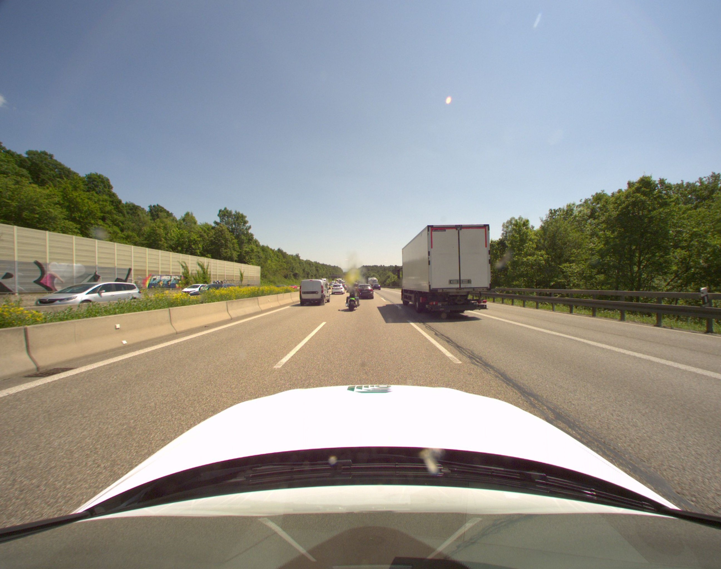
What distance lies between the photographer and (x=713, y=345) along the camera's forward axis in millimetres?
6205

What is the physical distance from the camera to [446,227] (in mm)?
10857

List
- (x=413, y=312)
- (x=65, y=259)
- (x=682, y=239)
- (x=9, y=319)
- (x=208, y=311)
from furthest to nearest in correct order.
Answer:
(x=65, y=259) > (x=682, y=239) > (x=413, y=312) > (x=208, y=311) > (x=9, y=319)

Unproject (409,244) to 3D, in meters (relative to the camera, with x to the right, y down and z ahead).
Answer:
(2.55, -2.21, 15.75)

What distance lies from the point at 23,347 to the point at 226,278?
51.1 m

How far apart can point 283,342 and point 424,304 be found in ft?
25.6

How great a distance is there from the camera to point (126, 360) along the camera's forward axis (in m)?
5.65

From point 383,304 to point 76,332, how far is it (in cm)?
1631

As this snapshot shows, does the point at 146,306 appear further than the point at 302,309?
No

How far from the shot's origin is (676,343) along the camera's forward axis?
21.2ft

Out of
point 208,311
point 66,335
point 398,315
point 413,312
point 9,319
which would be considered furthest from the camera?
point 413,312

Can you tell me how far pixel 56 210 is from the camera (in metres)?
30.9

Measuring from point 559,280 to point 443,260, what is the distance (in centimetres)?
2050

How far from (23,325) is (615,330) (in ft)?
48.1

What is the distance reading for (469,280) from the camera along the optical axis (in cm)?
1080

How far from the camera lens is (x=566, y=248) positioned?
26141 millimetres

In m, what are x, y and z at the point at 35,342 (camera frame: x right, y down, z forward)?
(-6.18, 1.10, 5.06)

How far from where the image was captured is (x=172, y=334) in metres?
8.28

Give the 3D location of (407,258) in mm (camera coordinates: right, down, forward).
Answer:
(2571, -1479, 16554)

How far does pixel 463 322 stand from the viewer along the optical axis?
33.7 ft

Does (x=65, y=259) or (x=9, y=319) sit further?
(x=65, y=259)

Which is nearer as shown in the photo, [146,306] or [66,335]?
[66,335]

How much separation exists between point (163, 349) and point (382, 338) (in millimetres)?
5438
